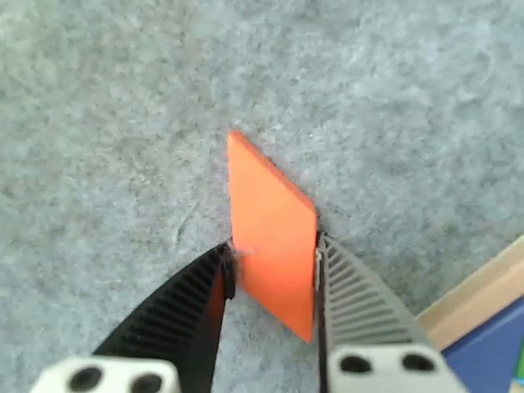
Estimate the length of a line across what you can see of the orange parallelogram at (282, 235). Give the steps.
Real size ≈ 2.5 cm
Opposite edges: (233, 238), (315, 233)
Apparent size = √((315 - 233)² + (238 - 233)²) = 82 px
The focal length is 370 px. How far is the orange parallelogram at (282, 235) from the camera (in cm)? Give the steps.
Distance from the camera = focal length × real size / apparent size = 370 × 2.5 / 82 = 11.3 cm
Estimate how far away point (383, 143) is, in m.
0.103
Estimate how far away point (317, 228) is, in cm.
11.0
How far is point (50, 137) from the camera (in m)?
0.107
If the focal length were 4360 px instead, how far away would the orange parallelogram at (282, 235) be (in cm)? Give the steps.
Distance from the camera = focal length × real size / apparent size = 4360 × 2.5 / 82 = 132.9 cm
